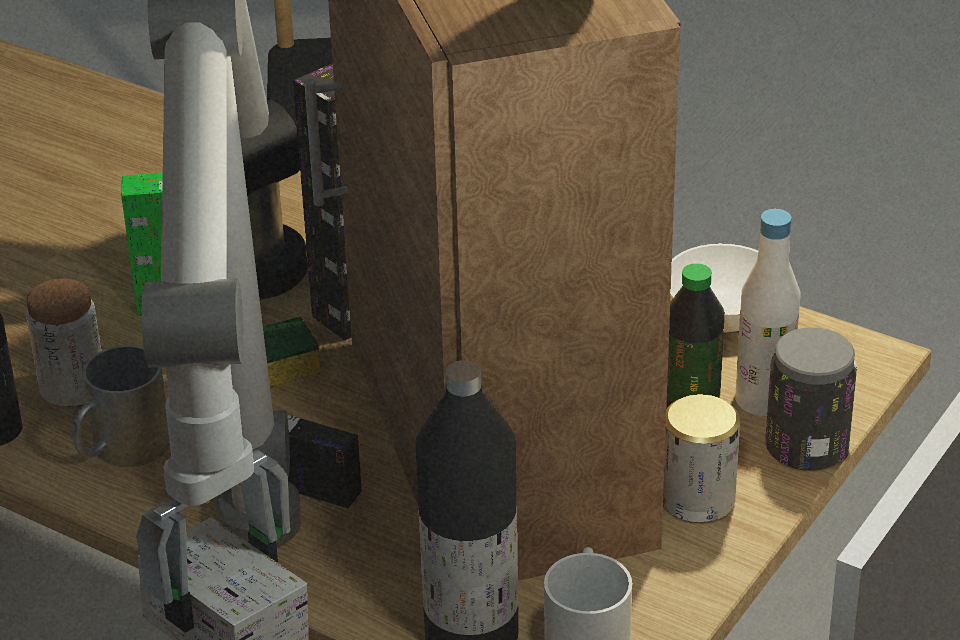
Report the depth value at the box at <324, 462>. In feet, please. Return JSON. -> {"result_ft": 7.3}
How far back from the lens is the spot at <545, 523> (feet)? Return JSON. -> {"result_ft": 7.0}
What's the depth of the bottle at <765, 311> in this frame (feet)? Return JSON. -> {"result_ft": 7.5}
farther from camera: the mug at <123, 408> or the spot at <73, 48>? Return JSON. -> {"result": "spot at <73, 48>"}
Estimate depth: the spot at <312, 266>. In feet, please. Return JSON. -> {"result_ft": 8.1}
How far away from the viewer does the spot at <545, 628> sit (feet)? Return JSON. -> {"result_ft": 6.7}
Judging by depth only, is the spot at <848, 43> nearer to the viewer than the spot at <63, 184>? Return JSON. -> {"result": false}
